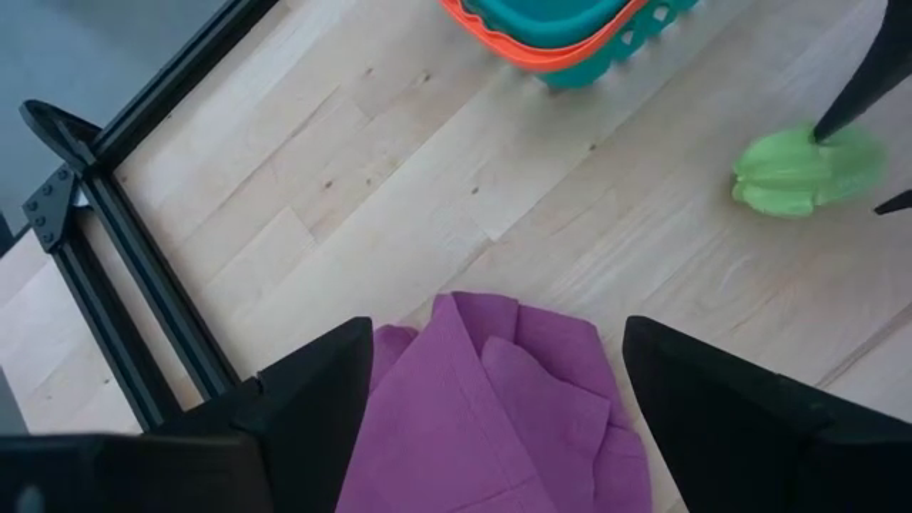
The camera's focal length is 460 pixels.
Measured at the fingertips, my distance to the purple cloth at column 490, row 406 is 13.2 centimetres.
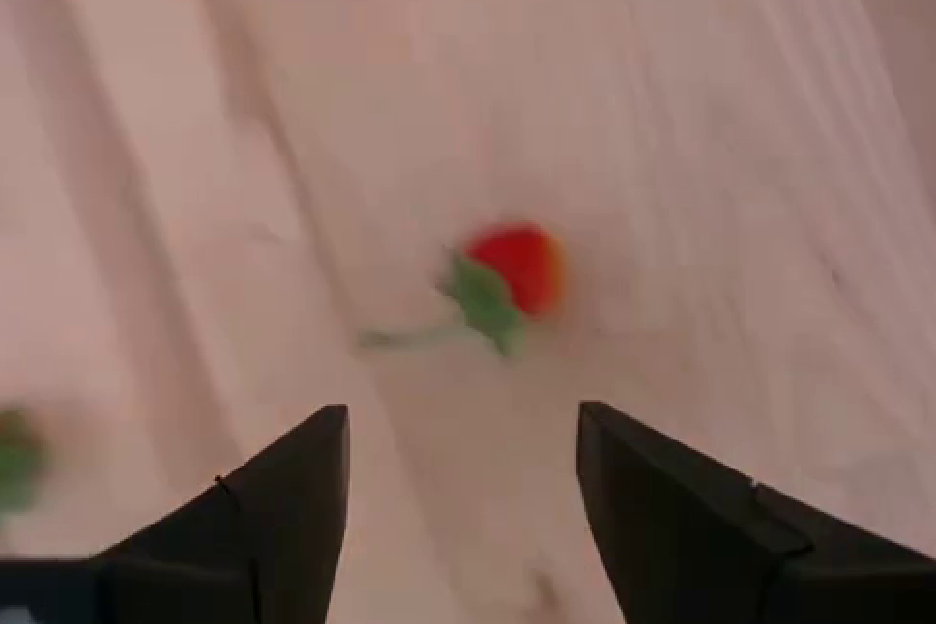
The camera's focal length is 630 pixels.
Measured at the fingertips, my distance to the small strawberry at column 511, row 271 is 5.3 centimetres.
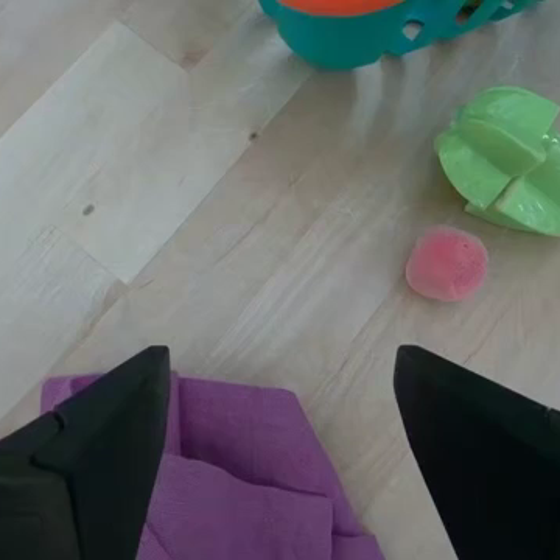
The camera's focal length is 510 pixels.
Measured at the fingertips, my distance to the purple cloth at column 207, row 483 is 7.2 centimetres.
